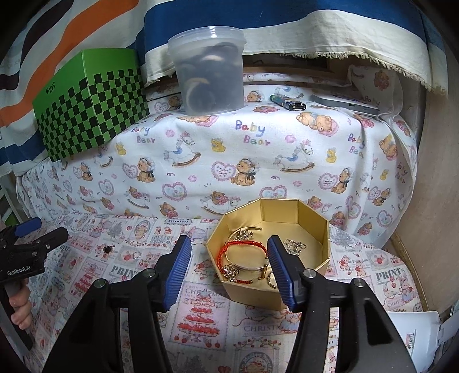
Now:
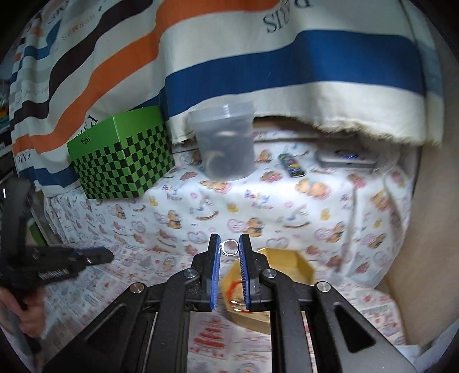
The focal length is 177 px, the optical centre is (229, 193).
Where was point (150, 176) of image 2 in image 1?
[118, 121]
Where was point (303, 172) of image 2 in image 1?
[303, 106]
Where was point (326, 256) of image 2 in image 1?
[329, 211]
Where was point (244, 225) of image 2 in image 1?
[232, 169]
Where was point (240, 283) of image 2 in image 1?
[231, 246]
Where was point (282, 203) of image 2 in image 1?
[282, 137]
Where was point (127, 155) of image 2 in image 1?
[92, 94]
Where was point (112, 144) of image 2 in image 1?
[77, 83]
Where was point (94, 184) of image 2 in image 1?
[57, 140]
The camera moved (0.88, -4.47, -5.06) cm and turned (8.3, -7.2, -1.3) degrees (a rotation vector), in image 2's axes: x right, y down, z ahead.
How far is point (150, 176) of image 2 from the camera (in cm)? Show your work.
Match in image 1: (118, 121)
Lens distortion: too large to triangulate
Depth by eye ≈ 27.4 cm
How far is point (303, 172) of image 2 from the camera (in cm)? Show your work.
Match in image 1: (303, 106)
Lens distortion: too large to triangulate
Depth by eye ≈ 22.1 cm
